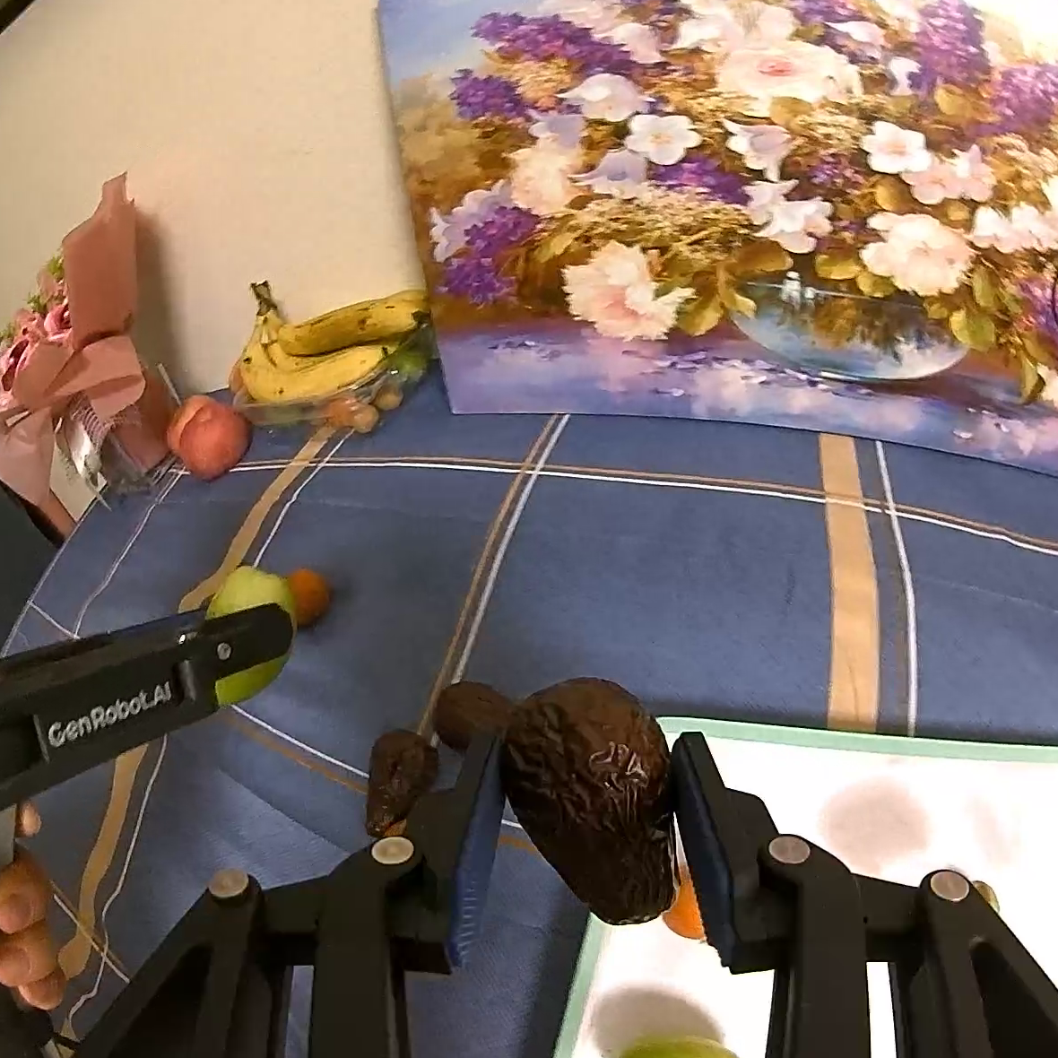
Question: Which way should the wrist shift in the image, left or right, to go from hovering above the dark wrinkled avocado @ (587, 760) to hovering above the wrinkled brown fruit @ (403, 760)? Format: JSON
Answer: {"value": "left"}

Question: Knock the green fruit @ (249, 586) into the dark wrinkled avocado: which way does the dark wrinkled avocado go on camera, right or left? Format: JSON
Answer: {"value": "right"}

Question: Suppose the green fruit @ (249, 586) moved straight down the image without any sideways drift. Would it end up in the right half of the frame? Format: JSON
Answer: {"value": "no"}

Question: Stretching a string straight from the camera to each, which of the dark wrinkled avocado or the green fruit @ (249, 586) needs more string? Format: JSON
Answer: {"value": "the green fruit"}

